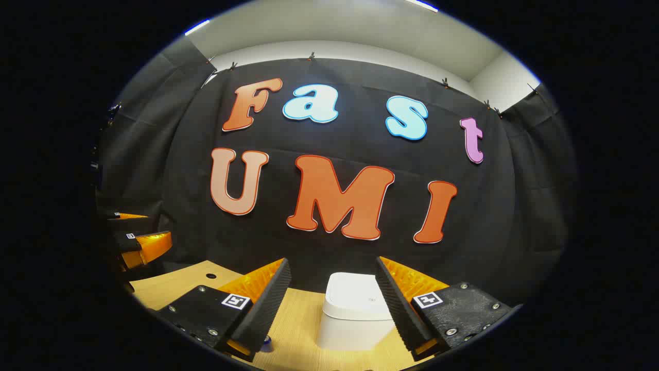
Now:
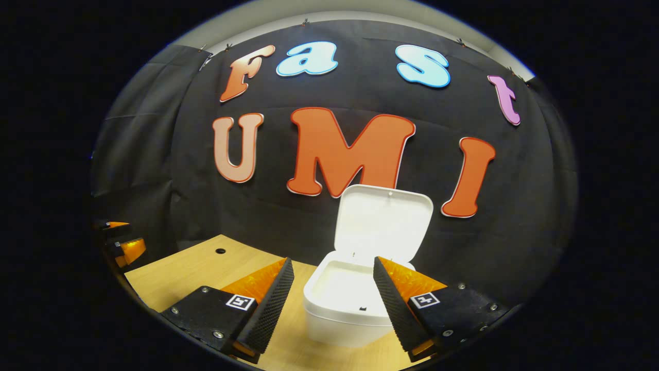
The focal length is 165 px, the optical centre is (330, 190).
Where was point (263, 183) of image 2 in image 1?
[260, 217]
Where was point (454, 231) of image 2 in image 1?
[424, 255]
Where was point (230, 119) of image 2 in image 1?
[233, 152]
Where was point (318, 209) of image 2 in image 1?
[313, 242]
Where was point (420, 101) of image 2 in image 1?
[401, 154]
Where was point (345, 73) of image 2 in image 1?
[343, 123]
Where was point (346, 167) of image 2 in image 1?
[339, 208]
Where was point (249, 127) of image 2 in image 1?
[253, 164]
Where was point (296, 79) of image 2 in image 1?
[301, 124]
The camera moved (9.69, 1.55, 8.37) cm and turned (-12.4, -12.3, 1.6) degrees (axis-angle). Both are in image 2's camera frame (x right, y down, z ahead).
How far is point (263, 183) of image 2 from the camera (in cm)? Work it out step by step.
In image 1: (260, 217)
Lens distortion: small
Corrected for the turn = (260, 217) rotated by (12.4, 12.3, -1.6) degrees = (300, 182)
Disparity in x = 300 - 263 = 37 px
Pixels from centre = 300 - 330 = -30 px
Depth = (focal length * move right - pixels from centre * move ahead) / disparity = (165 * 9.69 - (-30) * 8.37) / 37 = (1598.85 - (-251.1)) / 37 = 1849.95 / 37 = 50.0 cm
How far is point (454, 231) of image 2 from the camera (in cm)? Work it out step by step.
In image 1: (424, 255)
Lens distortion: too large to triangulate
Depth by eye ≈ 40.6 cm
